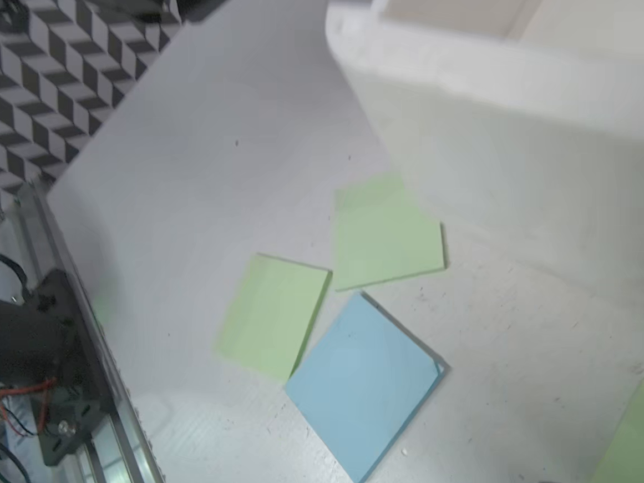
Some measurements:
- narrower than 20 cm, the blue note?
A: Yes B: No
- A
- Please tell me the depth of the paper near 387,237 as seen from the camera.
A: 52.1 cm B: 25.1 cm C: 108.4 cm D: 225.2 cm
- B
